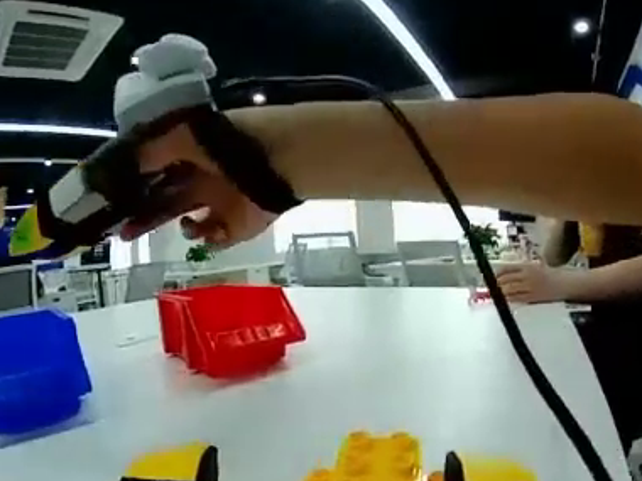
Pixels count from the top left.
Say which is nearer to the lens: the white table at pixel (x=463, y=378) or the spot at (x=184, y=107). spot at (x=184, y=107)
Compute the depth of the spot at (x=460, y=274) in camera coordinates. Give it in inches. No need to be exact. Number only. 75
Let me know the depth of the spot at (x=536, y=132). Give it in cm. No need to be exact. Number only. 16
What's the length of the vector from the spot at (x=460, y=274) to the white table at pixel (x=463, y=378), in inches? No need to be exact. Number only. 70
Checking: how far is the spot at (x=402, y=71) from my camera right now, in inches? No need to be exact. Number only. 143
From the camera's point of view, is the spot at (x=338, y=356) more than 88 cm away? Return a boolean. false
